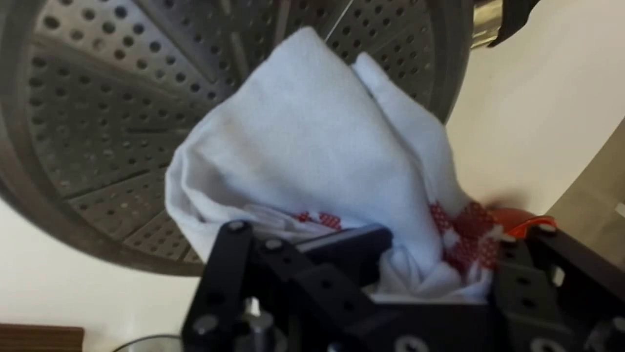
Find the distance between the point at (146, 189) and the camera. Roughly 0.183 meters.
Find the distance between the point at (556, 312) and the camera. Roughly 0.084 meters.
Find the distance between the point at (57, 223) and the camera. Roughly 0.179 meters.
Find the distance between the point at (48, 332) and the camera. Roughly 0.296 meters.
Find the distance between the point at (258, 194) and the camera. Roughly 0.143 meters.
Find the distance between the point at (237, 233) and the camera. Roughly 0.124 meters.
